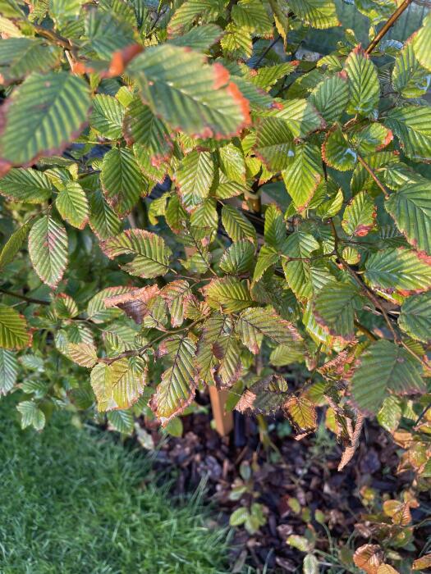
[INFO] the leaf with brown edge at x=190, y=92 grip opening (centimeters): 4
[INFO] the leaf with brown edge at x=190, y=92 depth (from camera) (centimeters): 48
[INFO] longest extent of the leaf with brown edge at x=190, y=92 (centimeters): 8
